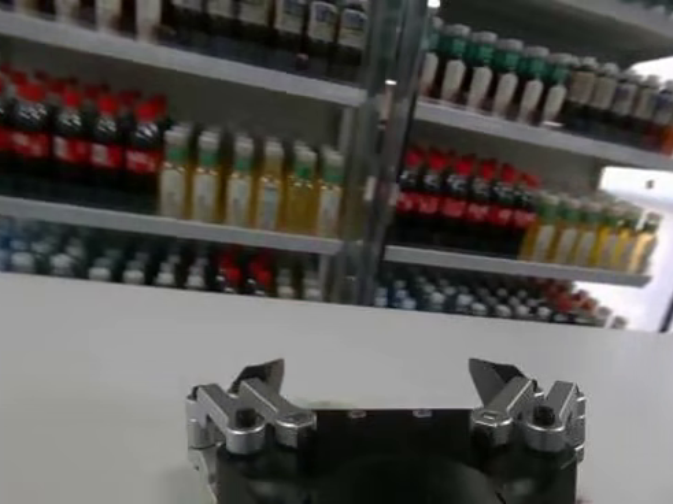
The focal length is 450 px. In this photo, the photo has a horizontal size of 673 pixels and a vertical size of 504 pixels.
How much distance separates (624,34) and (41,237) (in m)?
1.69

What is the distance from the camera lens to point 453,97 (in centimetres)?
113.1

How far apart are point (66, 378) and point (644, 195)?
224.7 cm

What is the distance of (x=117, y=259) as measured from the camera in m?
1.15

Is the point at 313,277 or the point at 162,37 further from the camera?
the point at 313,277

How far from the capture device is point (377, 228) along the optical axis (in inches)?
40.04

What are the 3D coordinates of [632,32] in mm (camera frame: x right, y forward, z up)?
(835, 1244, 619)

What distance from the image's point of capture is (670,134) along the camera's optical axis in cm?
127.7

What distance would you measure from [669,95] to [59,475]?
61.76 inches

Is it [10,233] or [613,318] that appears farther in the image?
[613,318]

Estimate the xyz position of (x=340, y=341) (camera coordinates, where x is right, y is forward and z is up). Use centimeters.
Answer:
(0.5, 50.3, -10.0)

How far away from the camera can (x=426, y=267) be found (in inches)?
56.94

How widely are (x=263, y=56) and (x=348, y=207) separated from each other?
0.39m

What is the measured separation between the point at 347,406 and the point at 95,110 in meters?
0.91

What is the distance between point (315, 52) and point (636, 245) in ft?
3.54

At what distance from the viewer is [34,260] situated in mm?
1042

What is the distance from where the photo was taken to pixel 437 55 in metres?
1.11

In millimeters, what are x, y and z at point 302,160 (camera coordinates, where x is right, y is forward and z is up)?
(-80, 1084, 216)

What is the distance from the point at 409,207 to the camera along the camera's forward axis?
1.15 m

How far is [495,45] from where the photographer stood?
1125 millimetres

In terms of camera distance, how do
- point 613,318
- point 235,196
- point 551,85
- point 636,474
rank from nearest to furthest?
point 636,474
point 235,196
point 551,85
point 613,318

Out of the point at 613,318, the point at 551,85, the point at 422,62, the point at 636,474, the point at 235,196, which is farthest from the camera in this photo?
the point at 613,318
